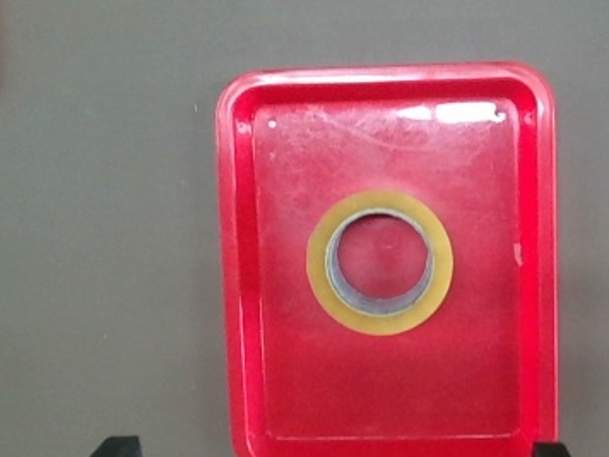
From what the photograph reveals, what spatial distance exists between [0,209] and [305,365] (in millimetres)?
295

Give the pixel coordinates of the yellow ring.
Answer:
(382, 264)

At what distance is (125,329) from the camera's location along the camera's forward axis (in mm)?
597

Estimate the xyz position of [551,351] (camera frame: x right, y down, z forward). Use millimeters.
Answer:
(200, 100, 517)

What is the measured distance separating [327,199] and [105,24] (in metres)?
0.237

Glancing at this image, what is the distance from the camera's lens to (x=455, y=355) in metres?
0.552

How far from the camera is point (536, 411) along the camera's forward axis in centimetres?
52.8

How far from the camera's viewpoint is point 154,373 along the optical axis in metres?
0.596

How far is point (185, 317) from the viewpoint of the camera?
1.926 feet

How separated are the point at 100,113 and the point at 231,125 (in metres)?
0.125

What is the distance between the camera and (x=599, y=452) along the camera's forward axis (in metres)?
0.540

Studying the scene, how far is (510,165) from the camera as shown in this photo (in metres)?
0.529

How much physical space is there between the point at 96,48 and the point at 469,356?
40.7 cm

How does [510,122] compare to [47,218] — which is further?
[47,218]

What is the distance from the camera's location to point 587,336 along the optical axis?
0.533 meters

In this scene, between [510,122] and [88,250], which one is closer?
[510,122]

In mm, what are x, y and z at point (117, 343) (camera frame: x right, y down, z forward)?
(-161, 99, 599)

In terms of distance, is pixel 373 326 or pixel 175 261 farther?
pixel 175 261
